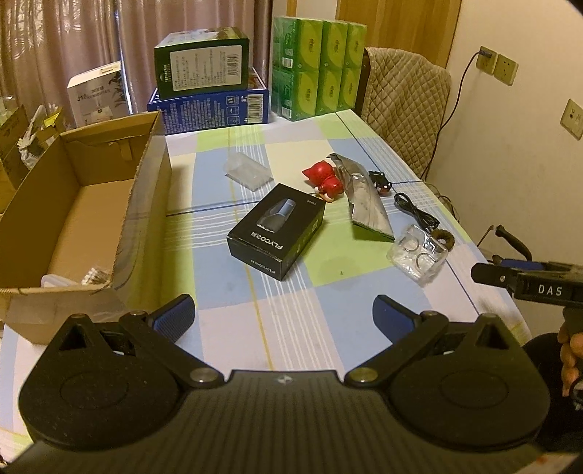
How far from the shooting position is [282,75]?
0.583 m

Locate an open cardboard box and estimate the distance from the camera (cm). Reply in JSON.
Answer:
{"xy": [83, 215], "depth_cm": 38.7}

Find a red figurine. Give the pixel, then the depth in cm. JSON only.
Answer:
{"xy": [324, 179], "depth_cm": 44.9}

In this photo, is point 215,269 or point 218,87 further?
point 218,87

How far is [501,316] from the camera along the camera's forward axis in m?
0.304

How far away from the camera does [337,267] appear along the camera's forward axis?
1.191 feet

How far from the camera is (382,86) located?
753mm

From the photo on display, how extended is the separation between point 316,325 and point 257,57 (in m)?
1.517

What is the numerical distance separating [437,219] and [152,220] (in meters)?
0.466

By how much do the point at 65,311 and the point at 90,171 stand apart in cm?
35.2

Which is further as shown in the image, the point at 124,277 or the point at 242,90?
the point at 242,90

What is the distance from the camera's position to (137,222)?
25.5cm

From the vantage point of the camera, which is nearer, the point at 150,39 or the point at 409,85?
the point at 409,85

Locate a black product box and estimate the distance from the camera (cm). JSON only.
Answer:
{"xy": [277, 232], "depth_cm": 34.0}

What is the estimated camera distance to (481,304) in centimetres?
32.0

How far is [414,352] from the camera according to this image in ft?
0.218

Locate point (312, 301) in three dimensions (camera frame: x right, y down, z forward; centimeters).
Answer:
(3.4, 8.7, 32.6)

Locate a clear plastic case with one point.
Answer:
(419, 253)

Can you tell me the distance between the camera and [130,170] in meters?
0.446

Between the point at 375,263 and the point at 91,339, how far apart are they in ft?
1.182

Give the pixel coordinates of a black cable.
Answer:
(415, 215)

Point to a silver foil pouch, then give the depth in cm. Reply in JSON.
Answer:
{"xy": [366, 199], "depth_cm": 39.7}

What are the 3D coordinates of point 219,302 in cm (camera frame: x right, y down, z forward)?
(-7.9, 8.7, 31.6)
